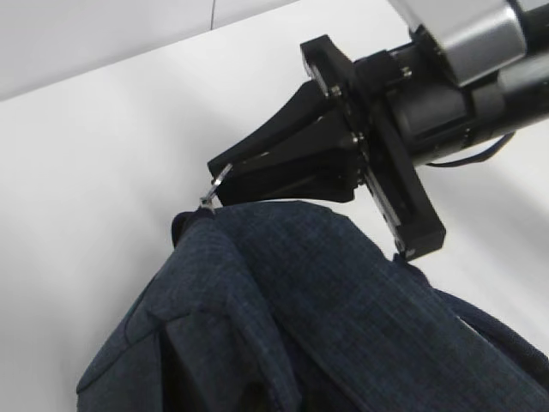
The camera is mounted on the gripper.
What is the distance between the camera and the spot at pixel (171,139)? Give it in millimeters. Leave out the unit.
419
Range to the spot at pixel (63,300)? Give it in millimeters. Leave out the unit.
321
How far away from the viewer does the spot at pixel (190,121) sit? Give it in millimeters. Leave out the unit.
434
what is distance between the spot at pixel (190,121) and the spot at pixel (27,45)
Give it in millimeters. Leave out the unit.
157
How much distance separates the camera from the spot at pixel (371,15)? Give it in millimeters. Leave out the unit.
586
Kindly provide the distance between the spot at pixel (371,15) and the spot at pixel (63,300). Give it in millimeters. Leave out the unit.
511
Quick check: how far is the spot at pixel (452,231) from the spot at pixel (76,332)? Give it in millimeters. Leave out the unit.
348
